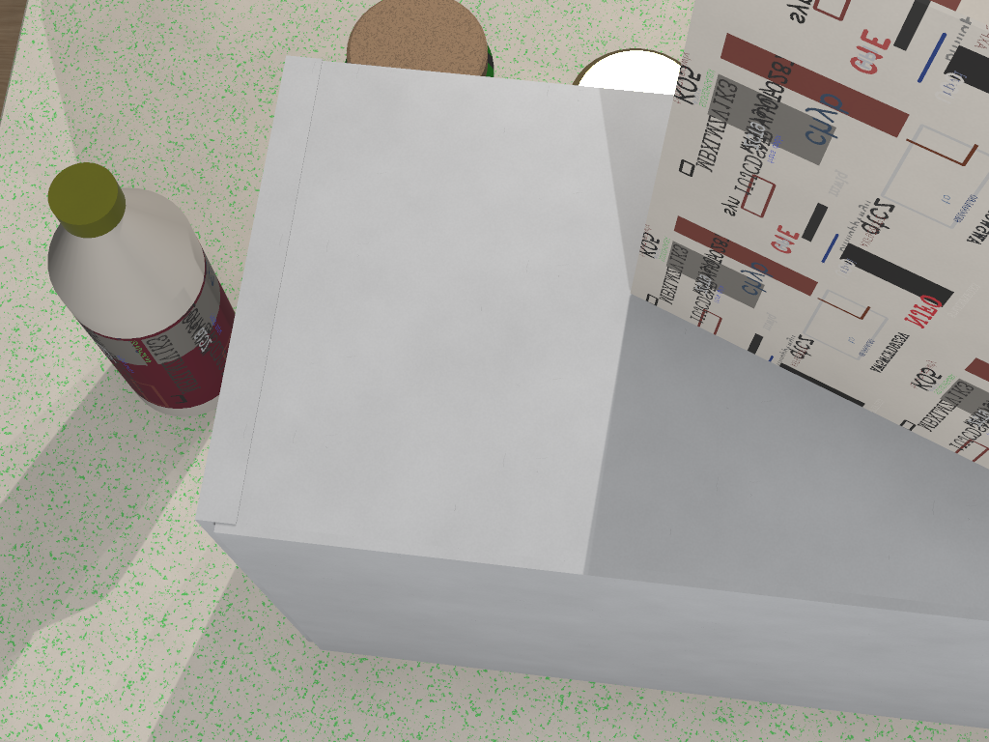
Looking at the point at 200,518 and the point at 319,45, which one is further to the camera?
the point at 319,45

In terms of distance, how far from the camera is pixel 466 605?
1.738 ft

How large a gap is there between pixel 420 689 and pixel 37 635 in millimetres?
207

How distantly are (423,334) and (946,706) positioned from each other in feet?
1.106

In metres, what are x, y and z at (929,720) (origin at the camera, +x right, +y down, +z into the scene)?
(0.224, 0.180, 0.692)

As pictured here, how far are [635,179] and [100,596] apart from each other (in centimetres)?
39.8

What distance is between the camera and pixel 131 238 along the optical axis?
600mm

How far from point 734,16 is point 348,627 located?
39.1cm

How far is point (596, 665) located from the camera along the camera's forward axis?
646 millimetres

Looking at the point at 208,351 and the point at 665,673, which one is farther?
the point at 208,351

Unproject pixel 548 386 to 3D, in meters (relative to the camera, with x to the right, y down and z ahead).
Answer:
(0.019, 0.006, 0.469)

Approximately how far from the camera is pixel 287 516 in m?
0.455

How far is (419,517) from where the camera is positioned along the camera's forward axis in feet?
1.490

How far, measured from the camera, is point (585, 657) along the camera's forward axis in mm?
626

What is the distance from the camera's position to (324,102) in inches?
20.02

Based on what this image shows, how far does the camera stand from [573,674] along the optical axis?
689 mm

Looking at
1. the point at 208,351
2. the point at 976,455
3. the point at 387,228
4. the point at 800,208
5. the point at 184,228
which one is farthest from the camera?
the point at 208,351
